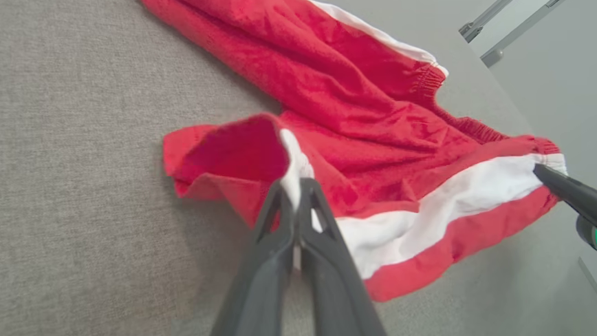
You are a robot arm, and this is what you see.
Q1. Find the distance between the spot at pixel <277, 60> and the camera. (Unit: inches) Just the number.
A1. 8.7

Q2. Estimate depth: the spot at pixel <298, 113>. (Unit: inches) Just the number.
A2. 9.2

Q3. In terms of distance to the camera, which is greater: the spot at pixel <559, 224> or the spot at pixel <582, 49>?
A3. spot at pixel <582, 49>

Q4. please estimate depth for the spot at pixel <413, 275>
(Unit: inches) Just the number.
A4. 7.1

